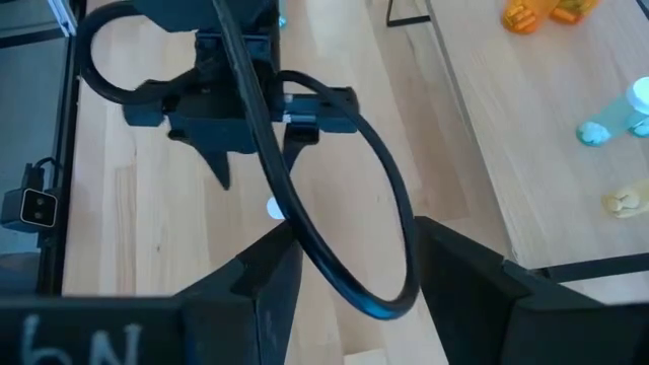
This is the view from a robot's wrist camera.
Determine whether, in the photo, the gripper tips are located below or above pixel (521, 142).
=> below
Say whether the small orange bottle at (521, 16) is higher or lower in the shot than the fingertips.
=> higher
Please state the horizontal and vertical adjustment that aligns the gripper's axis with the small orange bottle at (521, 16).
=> right by 181 millimetres and up by 94 millimetres
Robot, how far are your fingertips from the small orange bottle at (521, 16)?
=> around 327 millimetres
